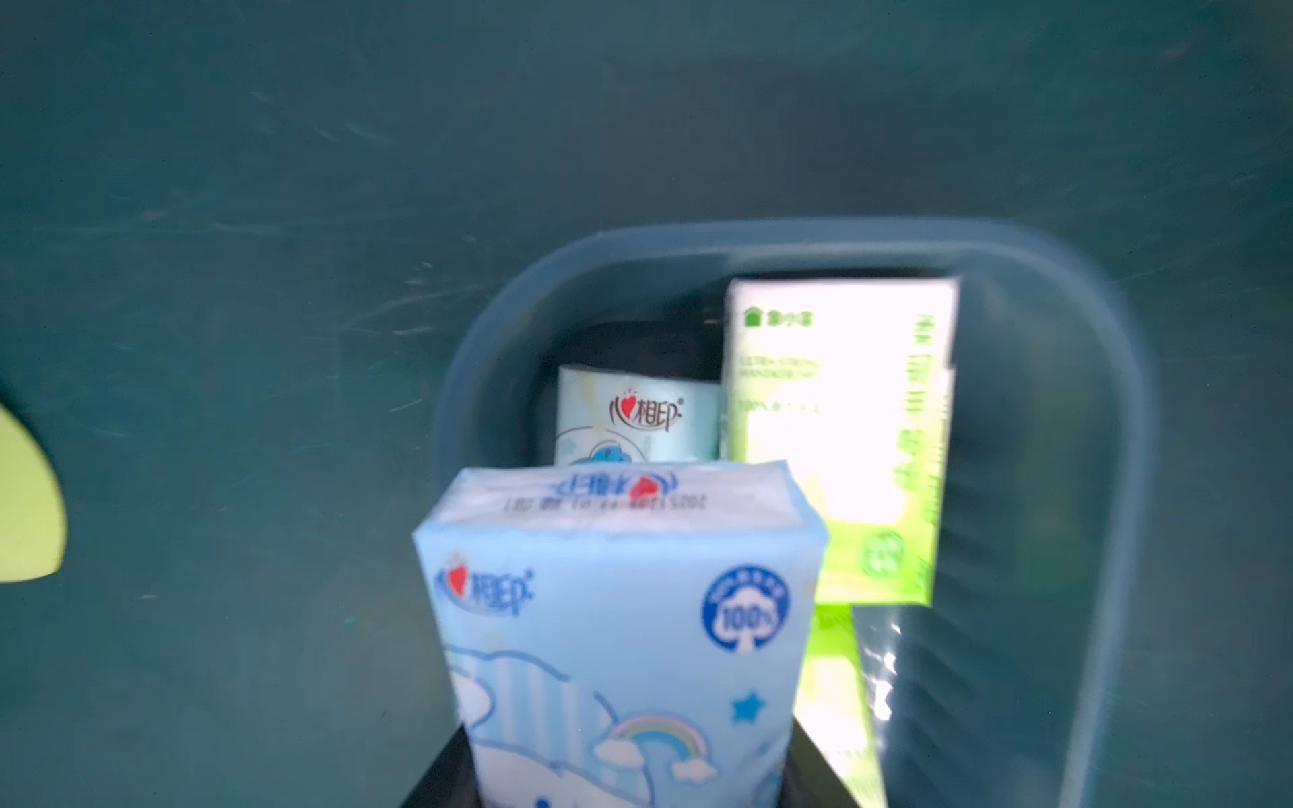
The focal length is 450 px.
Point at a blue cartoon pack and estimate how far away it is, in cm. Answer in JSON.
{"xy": [586, 722], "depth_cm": 6.1}
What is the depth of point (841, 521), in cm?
11.6
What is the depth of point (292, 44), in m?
0.143
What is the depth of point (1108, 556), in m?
0.108
